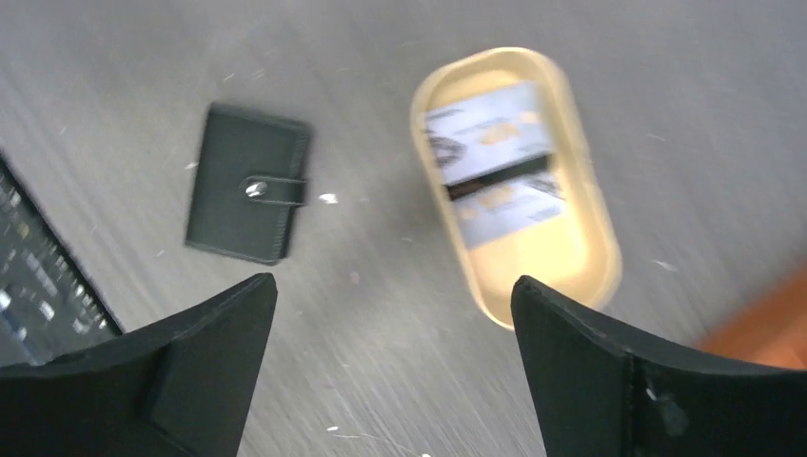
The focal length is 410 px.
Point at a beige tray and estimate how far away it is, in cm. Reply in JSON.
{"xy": [561, 251], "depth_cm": 32.2}
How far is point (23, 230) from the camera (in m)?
0.311
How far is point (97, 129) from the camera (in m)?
0.308
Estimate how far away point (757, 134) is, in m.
0.324
